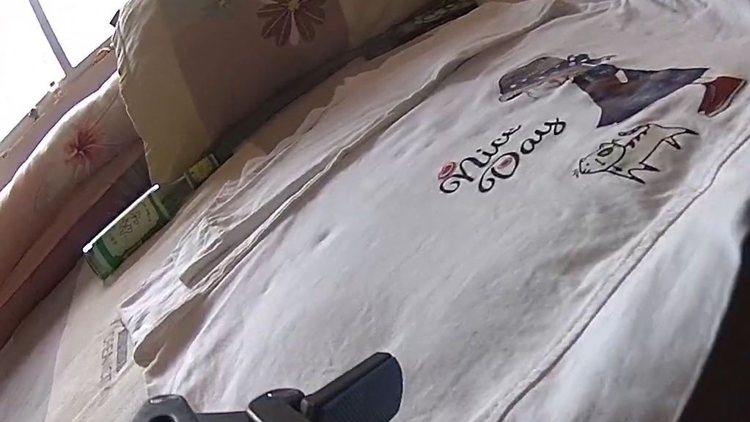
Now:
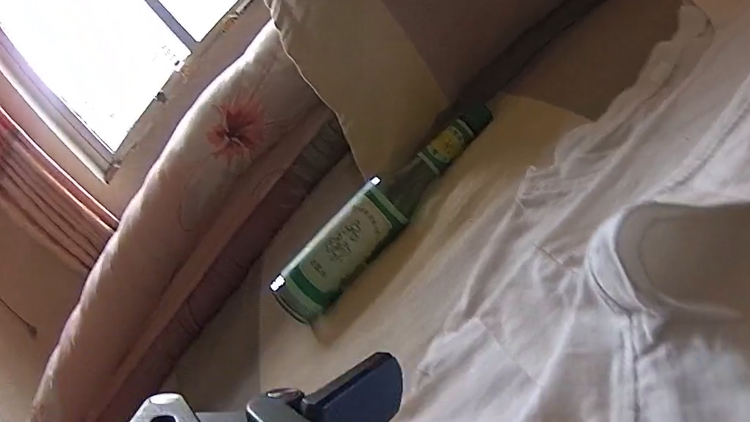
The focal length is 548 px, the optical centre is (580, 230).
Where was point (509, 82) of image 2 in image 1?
[251, 133]
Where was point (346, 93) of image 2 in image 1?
[150, 128]
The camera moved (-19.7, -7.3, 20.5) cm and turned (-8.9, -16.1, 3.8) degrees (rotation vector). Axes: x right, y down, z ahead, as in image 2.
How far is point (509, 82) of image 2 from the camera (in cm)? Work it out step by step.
Match in image 1: (251, 133)
Lens distortion: too large to triangulate
Depth by eye ≈ 49.3 cm
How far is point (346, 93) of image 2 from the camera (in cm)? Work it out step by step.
Match in image 1: (150, 128)
Lens distortion: too large to triangulate
Depth by eye ≈ 46.5 cm
